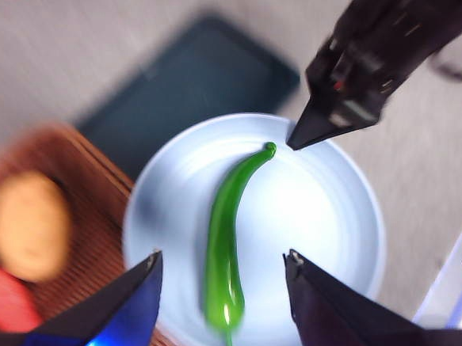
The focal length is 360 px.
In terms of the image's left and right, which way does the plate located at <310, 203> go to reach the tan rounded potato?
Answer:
Left.
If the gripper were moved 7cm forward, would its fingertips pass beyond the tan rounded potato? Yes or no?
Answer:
No.
